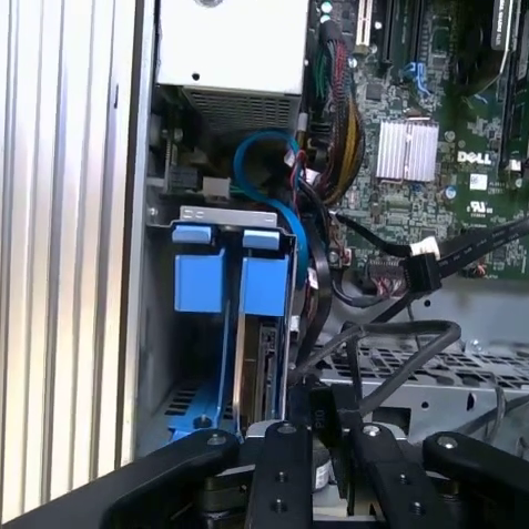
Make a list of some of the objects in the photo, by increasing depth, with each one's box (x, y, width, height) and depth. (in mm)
1. black cable: [485, 380, 22, 65]; 219 mm
2. black cable: [296, 221, 37, 143]; 237 mm
3. black cable: [299, 179, 31, 68]; 254 mm
4. multicolored wire bundle: [313, 21, 52, 184]; 255 mm
5. silver heat sink: [376, 120, 63, 63]; 322 mm
6. black cable: [372, 293, 49, 31]; 325 mm
7. black cable: [335, 213, 76, 44]; 331 mm
8. black cable: [333, 271, 57, 37]; 333 mm

